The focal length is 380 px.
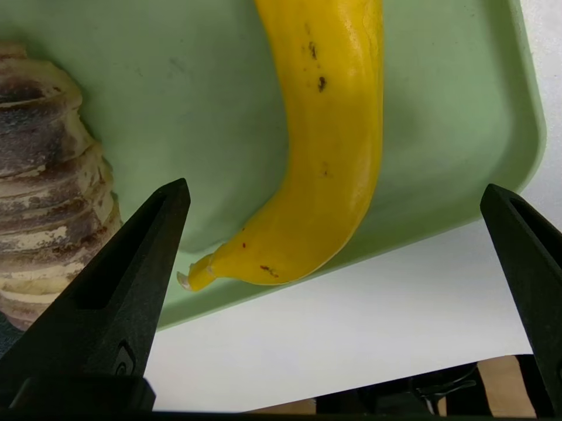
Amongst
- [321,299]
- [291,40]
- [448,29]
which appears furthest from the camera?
[321,299]

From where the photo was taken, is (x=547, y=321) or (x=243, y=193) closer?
(x=547, y=321)

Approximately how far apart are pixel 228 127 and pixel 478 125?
0.329ft

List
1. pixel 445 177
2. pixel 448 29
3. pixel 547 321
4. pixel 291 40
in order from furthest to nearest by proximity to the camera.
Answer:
pixel 445 177 → pixel 448 29 → pixel 291 40 → pixel 547 321

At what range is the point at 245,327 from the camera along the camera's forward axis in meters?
0.25

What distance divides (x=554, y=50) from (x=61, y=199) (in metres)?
0.19

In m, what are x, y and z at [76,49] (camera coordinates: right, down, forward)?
(-0.077, -0.060, 0.146)

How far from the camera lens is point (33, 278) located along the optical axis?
0.546 feet

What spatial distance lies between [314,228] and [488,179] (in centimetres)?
8.1

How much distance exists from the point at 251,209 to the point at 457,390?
0.48 metres

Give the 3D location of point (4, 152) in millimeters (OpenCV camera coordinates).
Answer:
(-94, -20, 134)

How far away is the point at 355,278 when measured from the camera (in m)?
0.21

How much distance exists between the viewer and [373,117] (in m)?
0.12

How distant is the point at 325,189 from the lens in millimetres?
129

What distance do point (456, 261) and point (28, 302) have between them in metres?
0.21

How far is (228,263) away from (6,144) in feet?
0.30

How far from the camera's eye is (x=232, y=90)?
0.15 meters

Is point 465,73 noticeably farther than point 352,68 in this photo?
Yes

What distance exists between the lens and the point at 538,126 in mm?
133

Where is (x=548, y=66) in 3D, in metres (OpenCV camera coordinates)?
(0.096, -0.052, 0.131)

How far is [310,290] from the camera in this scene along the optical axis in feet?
0.72

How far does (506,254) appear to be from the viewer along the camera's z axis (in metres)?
0.10

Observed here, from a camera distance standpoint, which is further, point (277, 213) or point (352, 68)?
point (277, 213)
